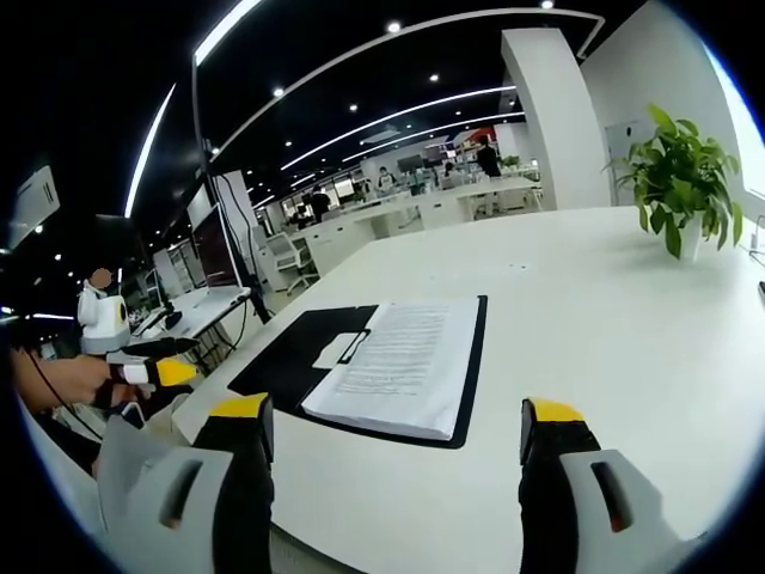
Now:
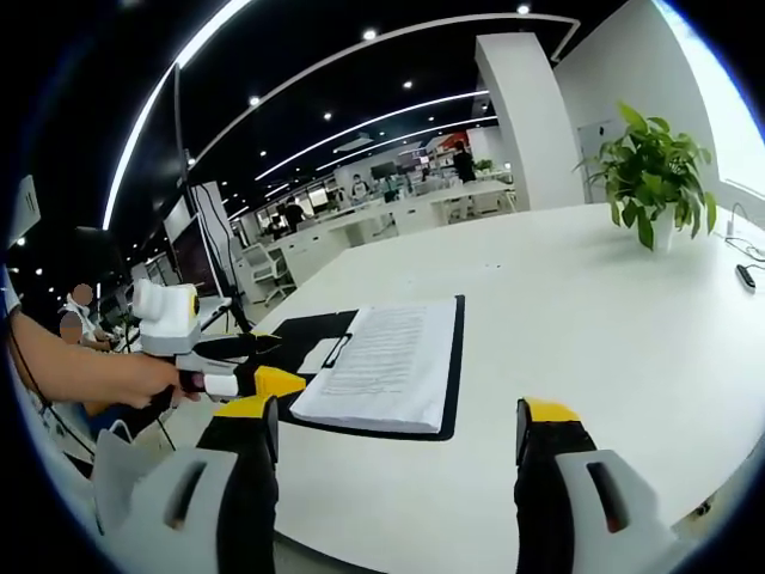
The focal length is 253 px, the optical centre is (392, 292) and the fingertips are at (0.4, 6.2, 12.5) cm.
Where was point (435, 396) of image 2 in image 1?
[450, 401]
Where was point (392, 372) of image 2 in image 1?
[408, 373]
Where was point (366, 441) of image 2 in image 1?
[377, 443]
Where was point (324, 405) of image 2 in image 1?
[337, 403]
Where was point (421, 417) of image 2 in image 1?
[434, 423]
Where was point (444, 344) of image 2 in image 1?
[463, 347]
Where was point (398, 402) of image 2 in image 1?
[412, 405]
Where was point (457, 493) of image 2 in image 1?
[463, 502]
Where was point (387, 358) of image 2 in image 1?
[405, 357]
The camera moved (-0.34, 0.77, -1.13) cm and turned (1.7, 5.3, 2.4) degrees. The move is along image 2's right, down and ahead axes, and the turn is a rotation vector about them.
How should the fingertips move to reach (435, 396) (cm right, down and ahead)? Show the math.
Same point in image 1: (450, 401)
Lens distortion: too large to triangulate
Depth by eye ≈ 27.9 cm
Right of the camera ≈ 5.1 cm
Down from the camera ≈ 12.3 cm
From the fingertips = (right, down, depth) − fingertips = (5.1, 12.3, 27.9) − (0.4, 6.2, 12.5) = (4.7, 6.1, 15.4) cm
Would the fingertips close on that exact spot? no
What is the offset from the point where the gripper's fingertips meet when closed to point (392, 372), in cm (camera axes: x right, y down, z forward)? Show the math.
Same point in image 1: (408, 373)
Lens distortion: small
With the camera's turn undone = (408, 373) rotated by (-1.7, -5.3, -2.4) degrees = (388, 381)
Shift in y = 381 − 372 = 9 px, too small to triangulate
Depth by eye ≈ 34.2 cm
Right of the camera ≈ 0.0 cm
Down from the camera ≈ 11.2 cm
From the fingertips = (right, down, depth) − fingertips = (0.0, 11.2, 34.2) − (0.4, 6.2, 12.5) = (-0.4, 5.0, 21.7) cm
Would the fingertips close on that exact spot? no
